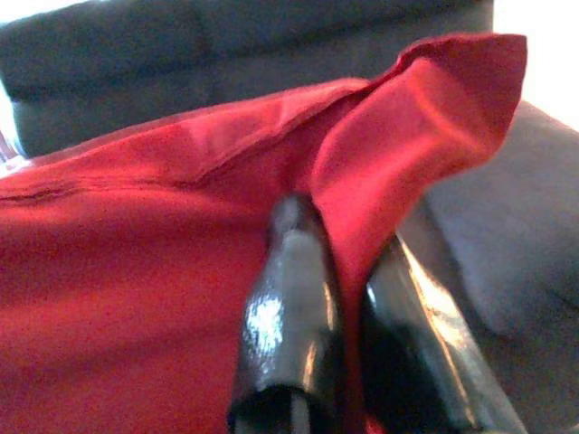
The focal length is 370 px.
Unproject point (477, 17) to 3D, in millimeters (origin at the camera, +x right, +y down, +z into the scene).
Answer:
(402, -419, 782)

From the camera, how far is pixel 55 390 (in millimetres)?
79

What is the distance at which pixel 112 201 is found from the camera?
9.4 centimetres

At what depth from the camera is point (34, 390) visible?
3.08 inches

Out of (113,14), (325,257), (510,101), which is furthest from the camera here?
(113,14)

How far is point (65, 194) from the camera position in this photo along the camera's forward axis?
0.10 metres

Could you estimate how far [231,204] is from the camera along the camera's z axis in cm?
10.3

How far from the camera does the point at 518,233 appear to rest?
16.35 inches

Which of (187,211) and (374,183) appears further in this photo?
(187,211)

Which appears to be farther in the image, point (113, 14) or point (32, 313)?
point (113, 14)

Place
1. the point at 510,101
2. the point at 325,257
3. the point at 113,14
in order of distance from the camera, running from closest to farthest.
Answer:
the point at 325,257
the point at 510,101
the point at 113,14

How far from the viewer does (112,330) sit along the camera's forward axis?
0.09 meters

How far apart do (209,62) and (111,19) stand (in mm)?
239

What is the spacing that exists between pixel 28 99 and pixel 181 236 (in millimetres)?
1043

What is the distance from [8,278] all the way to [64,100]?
971mm

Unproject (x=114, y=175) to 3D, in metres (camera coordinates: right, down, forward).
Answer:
(-0.048, -0.010, 0.101)

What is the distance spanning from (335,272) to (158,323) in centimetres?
4.9

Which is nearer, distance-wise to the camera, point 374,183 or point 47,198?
point 374,183

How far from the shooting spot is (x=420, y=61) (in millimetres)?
83

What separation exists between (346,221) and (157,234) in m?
0.05

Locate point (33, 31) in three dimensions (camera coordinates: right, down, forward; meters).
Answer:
(-0.586, -0.416, 0.839)

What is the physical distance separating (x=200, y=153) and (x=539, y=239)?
1.372ft

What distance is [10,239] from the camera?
0.09 meters
